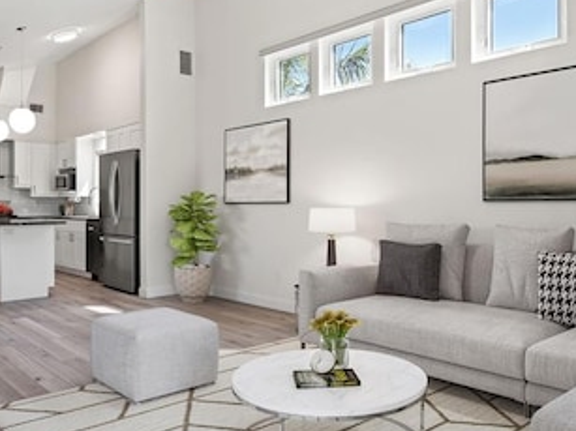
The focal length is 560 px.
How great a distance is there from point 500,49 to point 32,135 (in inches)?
289

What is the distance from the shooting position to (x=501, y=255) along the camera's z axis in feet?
13.2

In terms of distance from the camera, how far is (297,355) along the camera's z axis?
9.68 feet

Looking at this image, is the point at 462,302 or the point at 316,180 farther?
the point at 316,180

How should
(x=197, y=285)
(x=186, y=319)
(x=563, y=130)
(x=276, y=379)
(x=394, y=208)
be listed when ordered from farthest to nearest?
(x=197, y=285) → (x=394, y=208) → (x=563, y=130) → (x=186, y=319) → (x=276, y=379)

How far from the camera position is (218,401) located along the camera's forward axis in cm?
325

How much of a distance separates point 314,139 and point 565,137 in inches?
83.5

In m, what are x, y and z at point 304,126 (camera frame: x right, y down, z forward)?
(0.13, -0.88, 5.65)

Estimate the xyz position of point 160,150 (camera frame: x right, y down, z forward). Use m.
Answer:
(-1.52, -0.77, 6.47)

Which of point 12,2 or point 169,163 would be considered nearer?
point 12,2

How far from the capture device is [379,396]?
2.41 metres

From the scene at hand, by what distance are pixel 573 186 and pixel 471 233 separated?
72 centimetres

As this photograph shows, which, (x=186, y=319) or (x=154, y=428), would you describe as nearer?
(x=154, y=428)

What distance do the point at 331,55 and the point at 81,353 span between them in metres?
3.55

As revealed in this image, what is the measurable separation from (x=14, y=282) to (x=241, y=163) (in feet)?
9.43

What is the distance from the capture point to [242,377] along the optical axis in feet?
8.44

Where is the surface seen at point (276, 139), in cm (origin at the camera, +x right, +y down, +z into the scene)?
(-15, -79, 587)

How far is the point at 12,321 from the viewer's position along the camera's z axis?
4.93 metres

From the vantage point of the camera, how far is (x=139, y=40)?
6.58 m

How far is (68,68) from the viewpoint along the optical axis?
8.92m

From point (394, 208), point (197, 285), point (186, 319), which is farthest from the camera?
point (197, 285)

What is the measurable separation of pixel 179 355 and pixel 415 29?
336 centimetres

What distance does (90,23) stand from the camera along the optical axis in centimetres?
690
